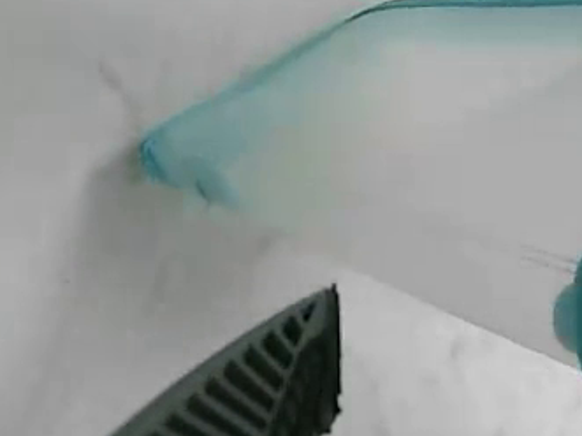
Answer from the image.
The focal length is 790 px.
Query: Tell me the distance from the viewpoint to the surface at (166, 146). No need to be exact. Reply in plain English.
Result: The z-distance from the camera to the surface at (166, 146) is 322 mm.
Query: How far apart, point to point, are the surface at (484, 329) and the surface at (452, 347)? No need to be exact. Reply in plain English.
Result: The surface at (484, 329) and the surface at (452, 347) are 15 mm apart.
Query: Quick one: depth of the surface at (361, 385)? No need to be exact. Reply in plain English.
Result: Relative to the camera, the surface at (361, 385) sits at a depth of 310 mm.
